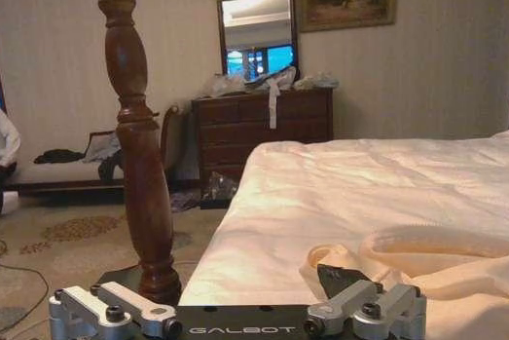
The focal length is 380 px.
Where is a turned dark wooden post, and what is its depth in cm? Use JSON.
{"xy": [148, 208], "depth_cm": 80.2}
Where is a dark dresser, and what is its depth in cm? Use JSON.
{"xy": [231, 123], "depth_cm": 331.0}
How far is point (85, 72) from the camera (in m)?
3.946
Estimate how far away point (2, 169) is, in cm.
322.0
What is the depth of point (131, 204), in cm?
79.9
